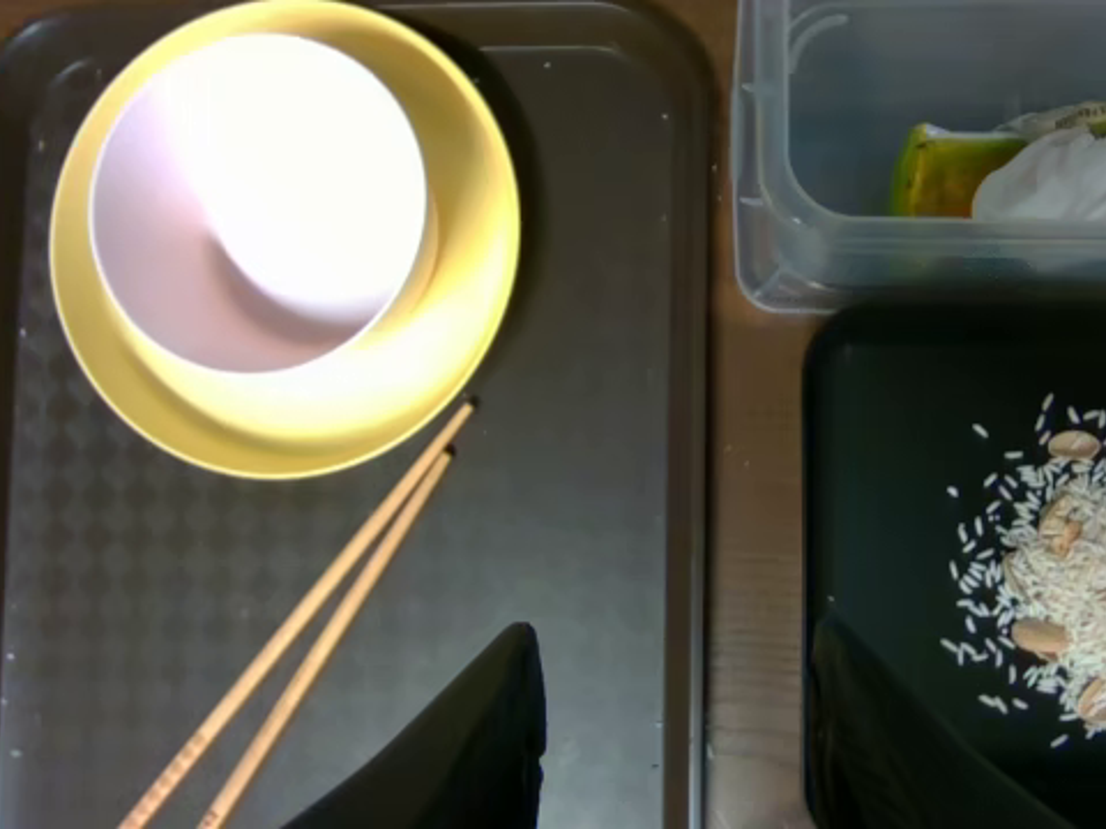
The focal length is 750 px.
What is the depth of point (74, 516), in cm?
30.5
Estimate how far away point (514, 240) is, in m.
0.283
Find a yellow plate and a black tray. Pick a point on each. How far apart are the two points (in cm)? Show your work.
Yellow plate: at (286, 424), depth ≈ 29.9 cm
Black tray: at (132, 563), depth ≈ 30.2 cm
Offset across the image ≈ 8.7 cm
Depth offset = 30.2 - 29.9 = 0.3 cm
Distance = √(offset across the image² + depth offset²) = √(8.7² + 0.3²) = 8.7 cm
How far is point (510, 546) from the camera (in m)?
0.294
